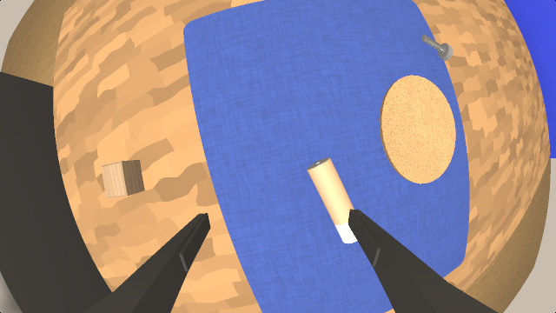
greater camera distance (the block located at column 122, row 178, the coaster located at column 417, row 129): coaster
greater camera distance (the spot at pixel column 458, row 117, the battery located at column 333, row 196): spot at pixel column 458, row 117
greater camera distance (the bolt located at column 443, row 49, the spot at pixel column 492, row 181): spot at pixel column 492, row 181
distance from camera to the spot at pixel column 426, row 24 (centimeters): 14.5
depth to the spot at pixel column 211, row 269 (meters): 0.147
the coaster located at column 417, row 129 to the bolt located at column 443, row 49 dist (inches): 4.0
